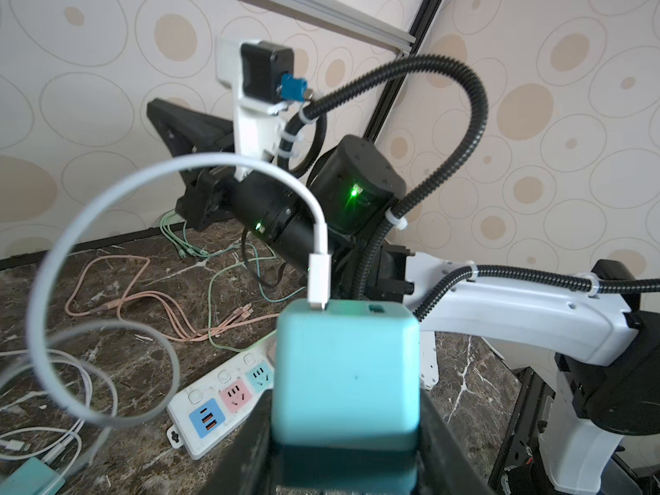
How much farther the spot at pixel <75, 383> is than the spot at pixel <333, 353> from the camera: 30.2 centimeters.
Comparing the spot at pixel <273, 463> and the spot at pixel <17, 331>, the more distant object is the spot at pixel <17, 331>.
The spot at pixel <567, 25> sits 50.1 centimeters from the camera.
